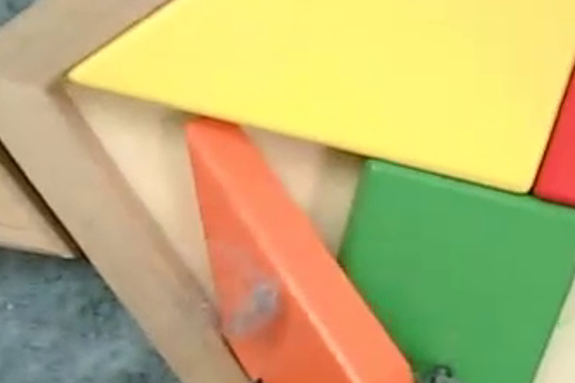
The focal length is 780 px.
**If I drew a straight line from the square wooden tray at (33, 106) to the green square at (465, 269), how long would it be? Round it. Don't use digits.**
seven centimetres

**What's the minimum gripper opening that fits around the green square? Round it. Don't use digits.**
three centimetres

**How much distance separates the camera from the green square? Round it. Don't use digits.**
twelve centimetres

